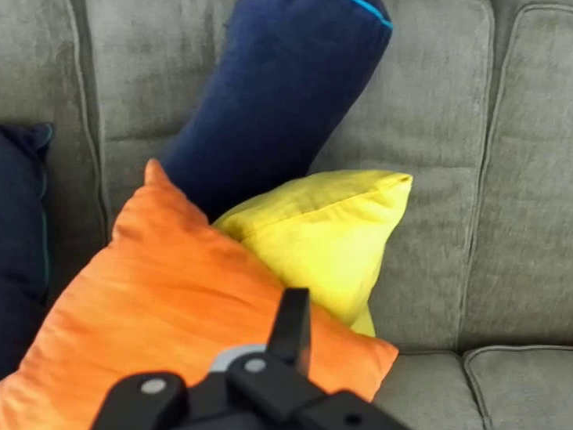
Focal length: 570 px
(1) Ranking the orange pillow seen at column 152, row 301 and the navy bolster seen at column 285, row 83 by distance from the camera, which comes out farther?
Solution: the navy bolster
(2) Would you say the spot at column 450, row 186 is behind the yellow pillow seen at column 324, row 232, depth-wise, from the camera's view? Yes or no?
Solution: yes
(3) Which is more close to camera, the spot at column 434, row 303 or the spot at column 340, row 41?
Solution: the spot at column 340, row 41
(4) Give the depth of the spot at column 254, row 15 relative to the camera.
Solution: 65.9 cm
(5) camera distance: the spot at column 308, row 308 less than the spot at column 1, row 106? Yes or no?
Solution: yes
(6) The spot at column 76, row 255 is how far from the camera?
Solution: 87.9 cm
